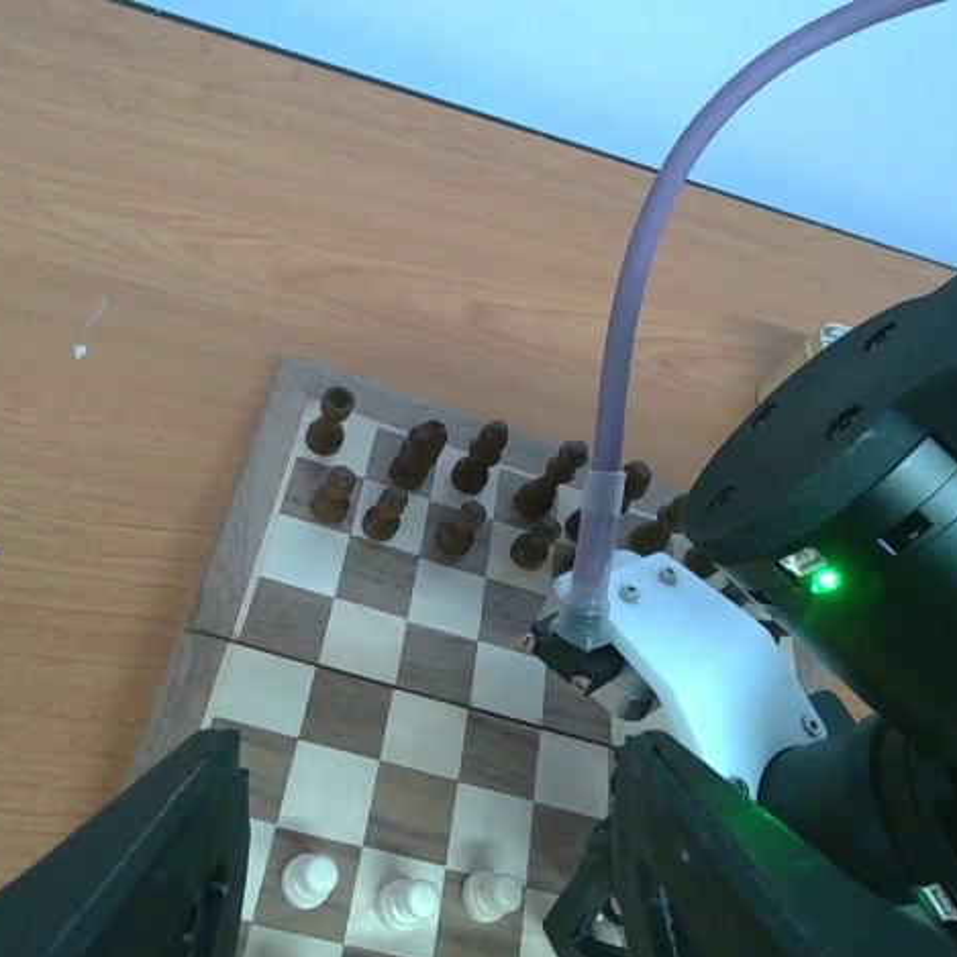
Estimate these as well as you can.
Q: need width of the dark square at (413, 807)
Use metres. Round it.
A: 0.03
Q: How far does the camera sit from the pawn at (331, 500)? Use metres. Round it.
A: 0.33
Q: distance camera the dark square at (413, 807)
Use metres. Round it.
A: 0.28
